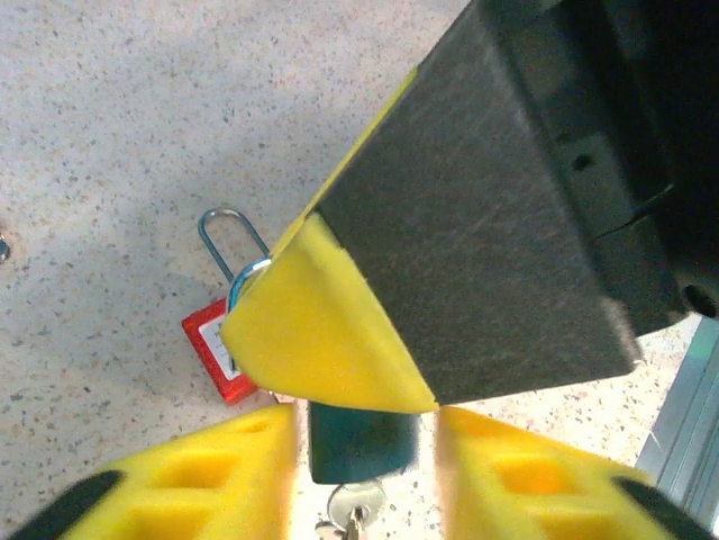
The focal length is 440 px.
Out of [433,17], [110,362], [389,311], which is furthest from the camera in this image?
[433,17]

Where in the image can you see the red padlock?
[214,347]

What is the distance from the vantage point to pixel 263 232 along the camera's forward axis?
0.259 meters

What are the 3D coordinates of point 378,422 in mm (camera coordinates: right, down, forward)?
(4, 29, 83)

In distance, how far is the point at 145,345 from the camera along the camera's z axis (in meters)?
0.220

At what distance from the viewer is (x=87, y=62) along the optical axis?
0.292 metres

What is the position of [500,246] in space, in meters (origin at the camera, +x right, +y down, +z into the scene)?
(0.019, -0.003, 0.060)

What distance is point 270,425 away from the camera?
79mm

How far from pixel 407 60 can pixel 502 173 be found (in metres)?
0.327

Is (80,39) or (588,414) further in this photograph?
(80,39)

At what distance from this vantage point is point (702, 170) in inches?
2.40

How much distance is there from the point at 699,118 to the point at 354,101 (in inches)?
11.11

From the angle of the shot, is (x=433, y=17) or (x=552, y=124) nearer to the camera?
(x=552, y=124)

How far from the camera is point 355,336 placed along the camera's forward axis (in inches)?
2.52

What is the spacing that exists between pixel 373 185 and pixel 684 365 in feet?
0.975

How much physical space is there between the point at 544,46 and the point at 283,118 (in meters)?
0.260

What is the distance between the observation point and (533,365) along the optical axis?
0.214ft

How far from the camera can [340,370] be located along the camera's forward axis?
0.226ft
